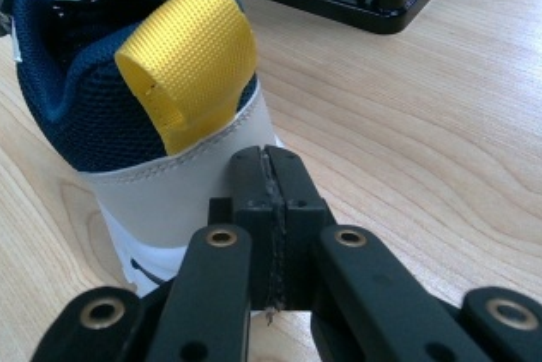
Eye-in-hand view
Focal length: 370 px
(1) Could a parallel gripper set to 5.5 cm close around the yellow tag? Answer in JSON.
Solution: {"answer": true}
